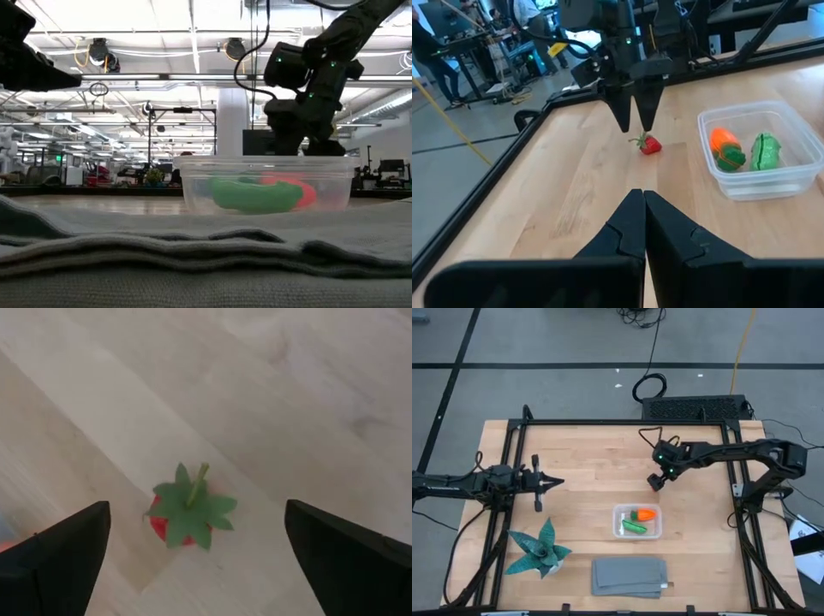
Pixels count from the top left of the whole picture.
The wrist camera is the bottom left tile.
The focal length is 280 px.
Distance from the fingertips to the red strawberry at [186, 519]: 2.7 cm.
